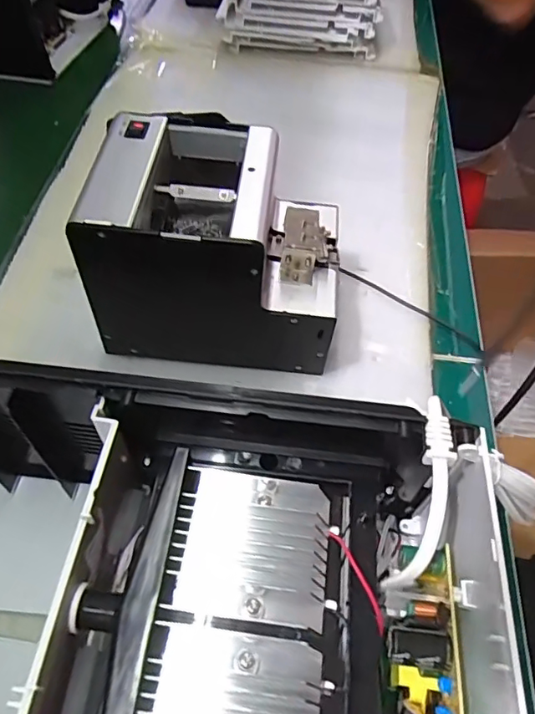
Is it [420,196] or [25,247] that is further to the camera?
[420,196]

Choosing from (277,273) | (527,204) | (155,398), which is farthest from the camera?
(527,204)

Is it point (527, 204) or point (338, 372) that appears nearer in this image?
point (338, 372)

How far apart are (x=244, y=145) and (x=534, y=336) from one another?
90.2cm

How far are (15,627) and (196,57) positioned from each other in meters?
0.713

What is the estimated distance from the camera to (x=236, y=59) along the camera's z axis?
0.724 metres

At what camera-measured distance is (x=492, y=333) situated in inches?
43.58

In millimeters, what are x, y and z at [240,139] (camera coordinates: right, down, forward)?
(-20, -163, 395)

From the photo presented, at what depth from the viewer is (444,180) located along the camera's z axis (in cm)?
60.3

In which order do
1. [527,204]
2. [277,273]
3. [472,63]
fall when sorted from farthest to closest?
[527,204], [472,63], [277,273]

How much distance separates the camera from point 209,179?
1.377ft

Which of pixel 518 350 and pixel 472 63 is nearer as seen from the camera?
pixel 518 350

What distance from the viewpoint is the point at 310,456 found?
11.61 inches

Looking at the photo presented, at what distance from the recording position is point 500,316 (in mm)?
1079

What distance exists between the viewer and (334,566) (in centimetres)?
26.5

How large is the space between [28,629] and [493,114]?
104.8 cm

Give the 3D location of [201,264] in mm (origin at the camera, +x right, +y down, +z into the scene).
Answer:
(-43, -60, 342)

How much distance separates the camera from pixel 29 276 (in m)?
0.484

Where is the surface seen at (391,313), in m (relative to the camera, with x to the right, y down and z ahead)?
(0.111, -0.039, 0.471)

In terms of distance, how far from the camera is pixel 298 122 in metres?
0.602

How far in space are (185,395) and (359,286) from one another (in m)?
0.271

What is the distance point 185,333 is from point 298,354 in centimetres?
9.0
